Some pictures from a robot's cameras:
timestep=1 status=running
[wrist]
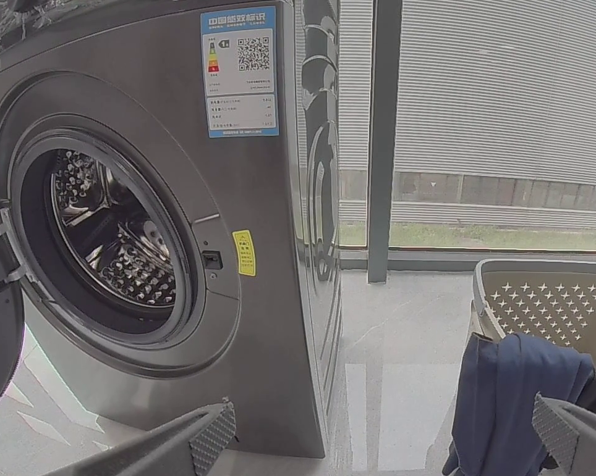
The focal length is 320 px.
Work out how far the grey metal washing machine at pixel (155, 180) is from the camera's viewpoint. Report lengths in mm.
about 344 millimeters

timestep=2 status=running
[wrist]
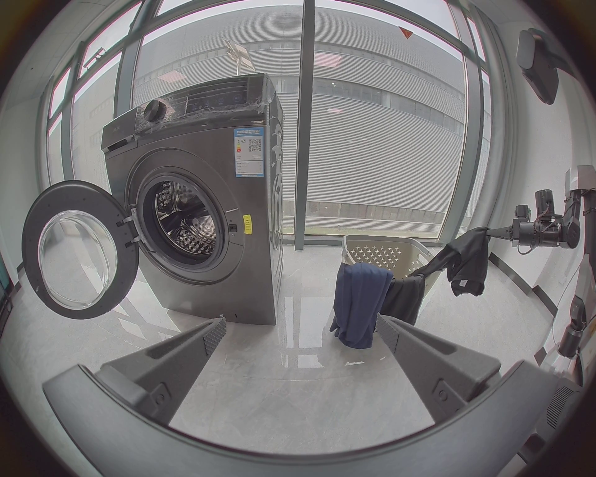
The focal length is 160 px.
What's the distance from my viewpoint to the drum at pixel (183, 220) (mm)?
about 712 millimeters

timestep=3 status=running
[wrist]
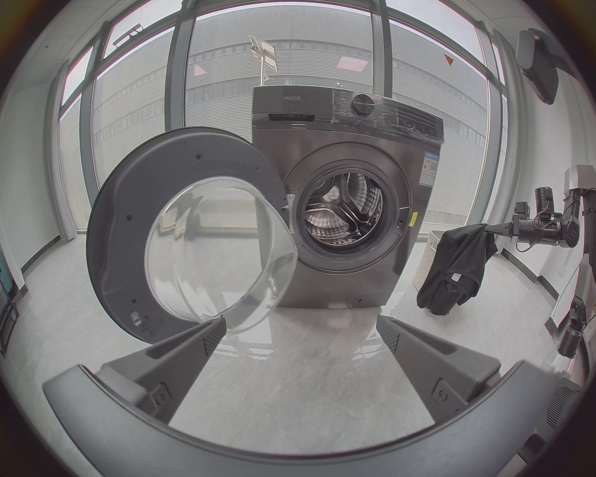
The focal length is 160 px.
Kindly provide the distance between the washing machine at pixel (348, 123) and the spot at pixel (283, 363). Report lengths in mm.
about 799 millimeters

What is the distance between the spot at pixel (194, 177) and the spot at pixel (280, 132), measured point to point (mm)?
about 281 millimeters

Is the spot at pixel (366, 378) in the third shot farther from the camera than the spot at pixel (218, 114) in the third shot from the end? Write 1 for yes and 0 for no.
1

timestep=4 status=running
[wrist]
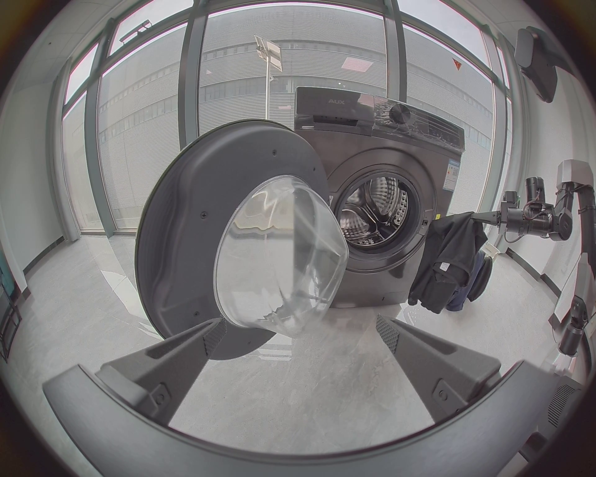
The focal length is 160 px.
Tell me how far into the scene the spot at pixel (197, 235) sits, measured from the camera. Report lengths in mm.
about 150 millimeters

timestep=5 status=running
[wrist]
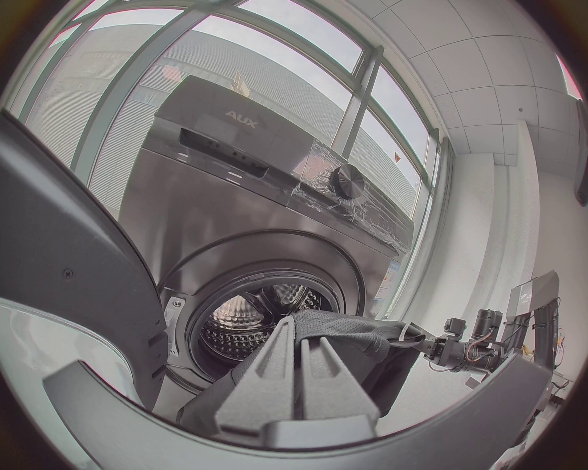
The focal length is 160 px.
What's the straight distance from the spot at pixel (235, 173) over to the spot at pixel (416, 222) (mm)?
about 2248 millimeters

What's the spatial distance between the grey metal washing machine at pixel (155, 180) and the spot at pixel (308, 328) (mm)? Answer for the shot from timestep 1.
about 247 millimeters

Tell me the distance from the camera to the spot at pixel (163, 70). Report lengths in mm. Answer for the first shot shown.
about 276 millimeters

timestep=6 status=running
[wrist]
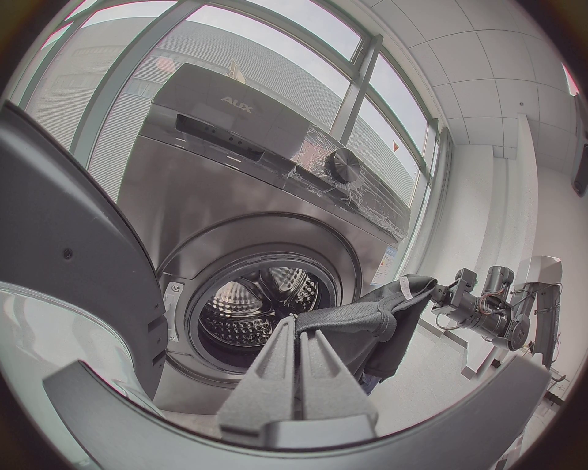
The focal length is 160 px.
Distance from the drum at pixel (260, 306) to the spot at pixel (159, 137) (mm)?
about 629 millimeters

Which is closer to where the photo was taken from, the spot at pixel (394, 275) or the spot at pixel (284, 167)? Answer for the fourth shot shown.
the spot at pixel (284, 167)

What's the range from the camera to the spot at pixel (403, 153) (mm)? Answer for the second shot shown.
about 1006 millimeters

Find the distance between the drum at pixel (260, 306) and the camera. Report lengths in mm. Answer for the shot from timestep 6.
about 611 millimeters

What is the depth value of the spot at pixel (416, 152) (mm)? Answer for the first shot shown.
about 1012 millimeters

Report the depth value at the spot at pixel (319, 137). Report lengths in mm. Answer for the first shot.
about 401 millimeters

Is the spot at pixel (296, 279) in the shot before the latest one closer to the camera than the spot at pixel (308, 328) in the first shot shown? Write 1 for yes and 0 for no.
1

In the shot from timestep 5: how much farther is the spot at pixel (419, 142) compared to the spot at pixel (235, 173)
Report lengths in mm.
about 1290 millimeters

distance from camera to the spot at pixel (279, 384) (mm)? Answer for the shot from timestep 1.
about 445 millimeters

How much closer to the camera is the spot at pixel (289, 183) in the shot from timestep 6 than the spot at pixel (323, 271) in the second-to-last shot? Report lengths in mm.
67 millimeters

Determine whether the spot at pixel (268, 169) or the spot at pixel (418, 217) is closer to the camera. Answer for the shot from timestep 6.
the spot at pixel (268, 169)

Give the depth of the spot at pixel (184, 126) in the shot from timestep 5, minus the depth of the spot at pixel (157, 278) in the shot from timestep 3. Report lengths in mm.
-51 millimeters

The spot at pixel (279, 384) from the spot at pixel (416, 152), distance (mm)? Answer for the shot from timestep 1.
about 869 millimeters

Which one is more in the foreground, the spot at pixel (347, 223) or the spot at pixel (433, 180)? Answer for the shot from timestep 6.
the spot at pixel (347, 223)

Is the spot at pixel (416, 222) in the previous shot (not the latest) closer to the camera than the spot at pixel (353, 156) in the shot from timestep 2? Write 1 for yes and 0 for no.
0

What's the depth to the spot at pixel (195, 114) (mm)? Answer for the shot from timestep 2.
about 266 millimeters

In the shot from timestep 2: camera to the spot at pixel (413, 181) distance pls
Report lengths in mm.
about 1109 millimeters

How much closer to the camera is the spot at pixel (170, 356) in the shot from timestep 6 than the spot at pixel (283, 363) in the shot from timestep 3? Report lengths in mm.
288 millimeters

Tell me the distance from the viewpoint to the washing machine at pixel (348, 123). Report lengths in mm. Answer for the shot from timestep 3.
about 360 millimeters

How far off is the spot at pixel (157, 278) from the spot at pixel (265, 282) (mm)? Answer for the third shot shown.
about 239 millimeters

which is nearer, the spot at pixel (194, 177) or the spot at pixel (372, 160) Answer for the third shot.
the spot at pixel (194, 177)

